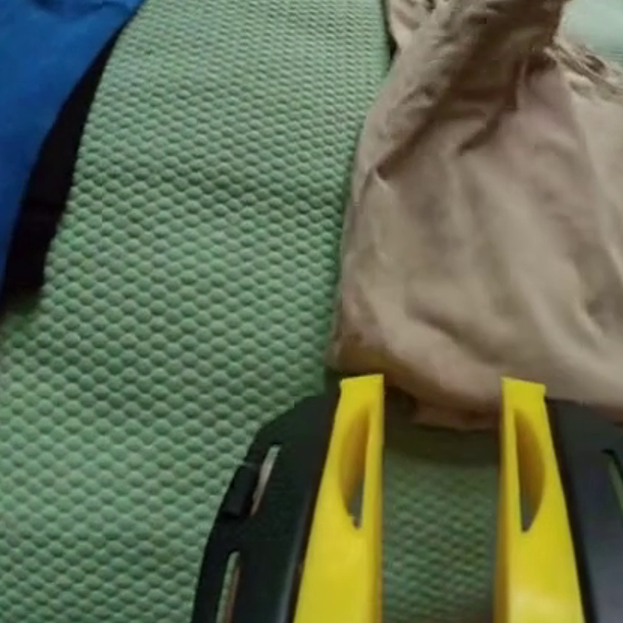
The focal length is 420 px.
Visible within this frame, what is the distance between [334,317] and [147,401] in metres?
0.108

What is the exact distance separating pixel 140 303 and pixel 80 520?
11.1cm

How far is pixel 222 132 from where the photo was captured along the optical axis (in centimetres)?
25.6

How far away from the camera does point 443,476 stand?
21.7 centimetres

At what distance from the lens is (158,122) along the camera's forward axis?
25.0 cm

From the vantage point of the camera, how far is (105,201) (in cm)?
23.2

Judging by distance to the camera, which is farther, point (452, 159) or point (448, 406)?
point (452, 159)

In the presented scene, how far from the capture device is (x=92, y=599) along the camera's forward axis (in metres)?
0.171

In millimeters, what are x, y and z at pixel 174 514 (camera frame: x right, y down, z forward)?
(-73, 94, 193)

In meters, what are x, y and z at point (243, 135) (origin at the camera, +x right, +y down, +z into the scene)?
(-0.046, -0.108, 0.258)

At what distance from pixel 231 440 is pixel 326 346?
0.231ft

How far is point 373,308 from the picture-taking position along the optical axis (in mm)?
211

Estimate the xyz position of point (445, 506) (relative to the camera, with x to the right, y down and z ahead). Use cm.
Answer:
(7.2, 10.9, 21.1)

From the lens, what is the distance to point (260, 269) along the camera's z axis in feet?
0.784

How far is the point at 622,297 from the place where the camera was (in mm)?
257

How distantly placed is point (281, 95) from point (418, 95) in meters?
0.090

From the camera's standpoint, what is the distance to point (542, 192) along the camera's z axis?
0.269 meters

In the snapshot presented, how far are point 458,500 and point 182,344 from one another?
175mm

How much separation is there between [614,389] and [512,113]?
0.224 metres

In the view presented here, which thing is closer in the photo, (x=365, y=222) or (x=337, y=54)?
(x=365, y=222)

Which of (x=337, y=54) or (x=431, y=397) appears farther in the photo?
(x=337, y=54)
